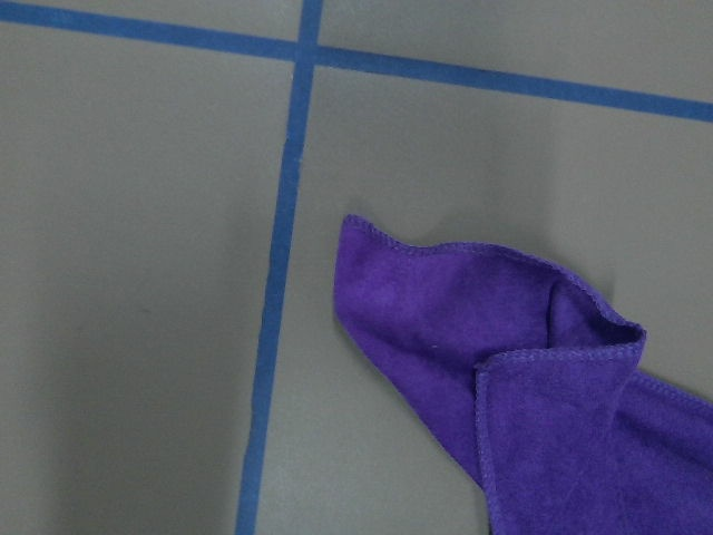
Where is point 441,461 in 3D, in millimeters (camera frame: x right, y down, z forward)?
(44, 103, 271)

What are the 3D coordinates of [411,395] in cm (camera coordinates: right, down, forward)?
(2.6, 6.4, 25.3)

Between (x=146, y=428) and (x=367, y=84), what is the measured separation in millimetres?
206

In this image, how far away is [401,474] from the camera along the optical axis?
0.885 ft

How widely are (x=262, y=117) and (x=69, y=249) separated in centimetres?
11.6

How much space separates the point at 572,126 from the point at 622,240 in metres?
0.065

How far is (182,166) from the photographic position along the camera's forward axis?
0.256m

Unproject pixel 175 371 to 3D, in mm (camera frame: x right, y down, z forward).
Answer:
(-92, 53, 260)

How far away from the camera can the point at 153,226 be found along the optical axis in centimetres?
25.7

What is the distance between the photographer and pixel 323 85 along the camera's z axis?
259 mm

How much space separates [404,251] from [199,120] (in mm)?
121

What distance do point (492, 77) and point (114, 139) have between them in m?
0.193

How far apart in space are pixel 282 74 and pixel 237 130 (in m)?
0.036

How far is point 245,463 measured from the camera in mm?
263

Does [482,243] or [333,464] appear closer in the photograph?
[482,243]

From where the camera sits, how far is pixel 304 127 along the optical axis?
0.851 feet

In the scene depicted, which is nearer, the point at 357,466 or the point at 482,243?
the point at 482,243

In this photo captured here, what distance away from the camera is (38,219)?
0.253 m

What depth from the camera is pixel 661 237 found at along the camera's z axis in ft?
0.891

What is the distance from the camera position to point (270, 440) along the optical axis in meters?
0.264
